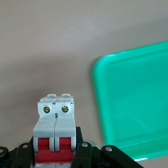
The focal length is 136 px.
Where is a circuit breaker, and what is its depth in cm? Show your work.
Location: (55, 131)
Endpoints: (33, 130), (76, 130)
Apparent size = 76 − 33 = 43 px
Real size ≈ 3.6 cm
Distance = focal length × real size ÷ apparent size = 136 × 3.6 ÷ 43 = 11.4 cm
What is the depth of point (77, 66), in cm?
28.8
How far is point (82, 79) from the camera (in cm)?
29.5
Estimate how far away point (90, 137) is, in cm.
33.0
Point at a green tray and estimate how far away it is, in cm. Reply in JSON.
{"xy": [136, 105], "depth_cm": 31.6}
